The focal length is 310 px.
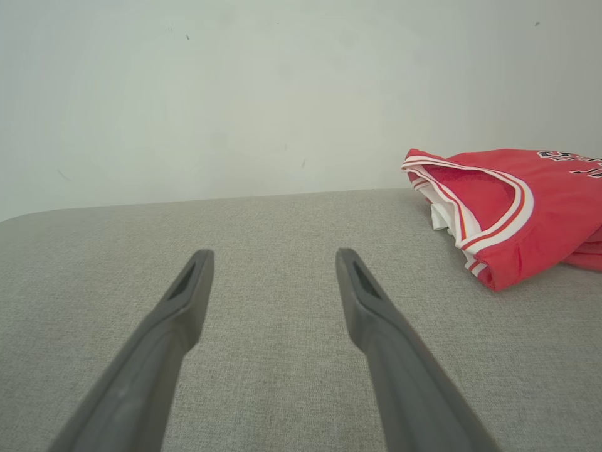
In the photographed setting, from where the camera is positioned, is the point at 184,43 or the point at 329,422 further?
the point at 184,43

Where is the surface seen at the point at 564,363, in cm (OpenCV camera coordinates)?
(16.4, 8.6, 19.4)

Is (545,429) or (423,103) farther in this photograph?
(423,103)

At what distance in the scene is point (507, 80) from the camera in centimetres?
47.9

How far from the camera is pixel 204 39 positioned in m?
0.47

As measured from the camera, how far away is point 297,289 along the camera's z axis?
24.7 cm

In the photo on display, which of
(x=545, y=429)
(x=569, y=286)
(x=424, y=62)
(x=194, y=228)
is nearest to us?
(x=545, y=429)

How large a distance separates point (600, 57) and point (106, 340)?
680mm

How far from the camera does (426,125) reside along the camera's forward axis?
54.0cm

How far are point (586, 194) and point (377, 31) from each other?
0.38 metres

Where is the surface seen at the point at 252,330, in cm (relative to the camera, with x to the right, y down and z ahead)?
(-3.5, 7.4, 21.6)

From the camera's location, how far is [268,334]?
0.21 meters

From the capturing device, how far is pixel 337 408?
0.575 feet

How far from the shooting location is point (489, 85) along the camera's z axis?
490 millimetres

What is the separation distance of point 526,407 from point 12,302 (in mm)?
381

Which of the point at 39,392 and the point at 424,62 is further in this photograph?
the point at 424,62

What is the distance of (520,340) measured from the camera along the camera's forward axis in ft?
0.68

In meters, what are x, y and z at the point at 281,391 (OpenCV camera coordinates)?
(-0.012, 0.099, 0.183)

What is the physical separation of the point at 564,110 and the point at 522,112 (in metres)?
0.06

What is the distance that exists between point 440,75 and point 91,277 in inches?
21.93

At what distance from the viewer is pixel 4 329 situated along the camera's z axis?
0.22m

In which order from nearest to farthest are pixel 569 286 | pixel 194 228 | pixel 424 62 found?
pixel 569 286 < pixel 194 228 < pixel 424 62

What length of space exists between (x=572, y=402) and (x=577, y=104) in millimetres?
480
